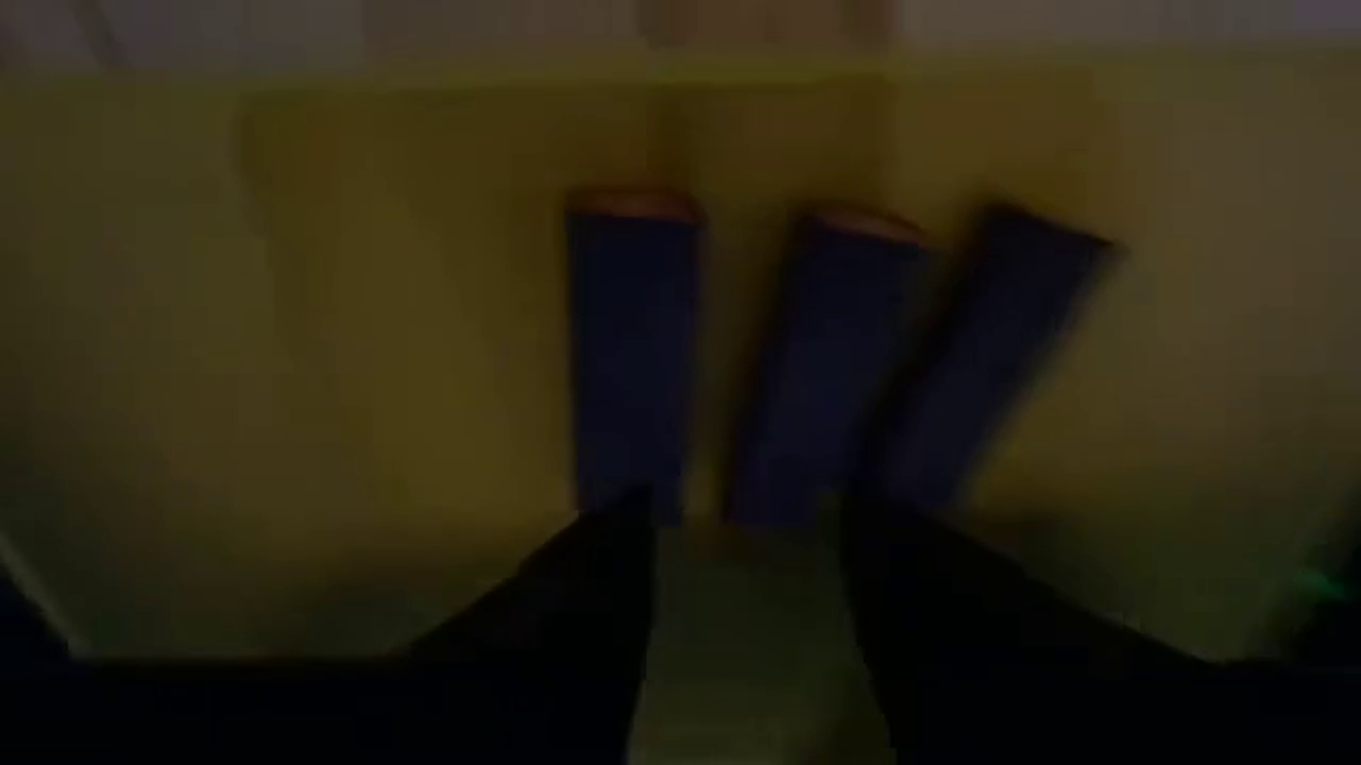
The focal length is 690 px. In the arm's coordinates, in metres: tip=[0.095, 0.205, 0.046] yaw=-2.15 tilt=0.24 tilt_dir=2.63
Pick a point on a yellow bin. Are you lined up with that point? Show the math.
Yellow bin: pixel (322, 319)
Where the gripper would land: (732, 342)
Gap right in the picture ≈ -0.088 m
Gap up in the picture ≈ 0.006 m
Picture right, in the arm's axes = (cos(yaw), sin(yaw)) = (cos(-2.15), sin(-2.15)) = (-0.547, -0.837)
Picture up, in the arm's axes = (-sin(yaw), cos(yaw)) = (0.837, -0.547)
Move = gap right * picture right + gap up * picture up = -0.088 * (-0.547, -0.837) + 0.006 * (0.837, -0.547) = (0.053, 0.070) m
New position = tip + move = (0.095, 0.205) + (0.053, 0.070) = (0.148, 0.275) m
Distance to move = sqrt(0.053^2 + 0.070^2) = 0.088 m
Lined up (within 0.02 m)? 0.088 >= 0.02, so no
